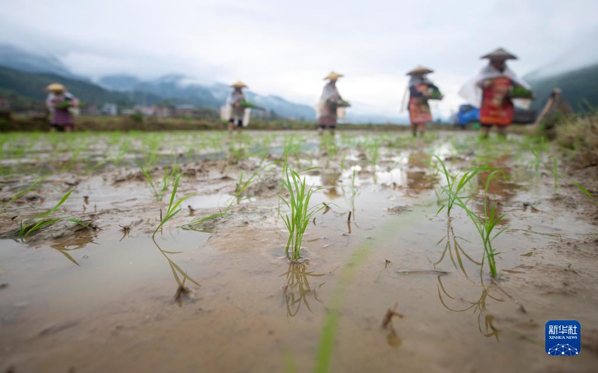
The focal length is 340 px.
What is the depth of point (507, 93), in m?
5.089
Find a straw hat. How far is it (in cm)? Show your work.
Location: (499, 55)
Edges: (480, 57), (516, 56)
Apparent size = √((516 − 480)² + (57 − 56)²) = 36 px
True size ≈ 51.7 cm
Depth = focal length × true size / apparent size = 340 × 51.7 / 36 = 488.3 cm
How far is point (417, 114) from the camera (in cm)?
603.3
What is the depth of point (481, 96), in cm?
519.5
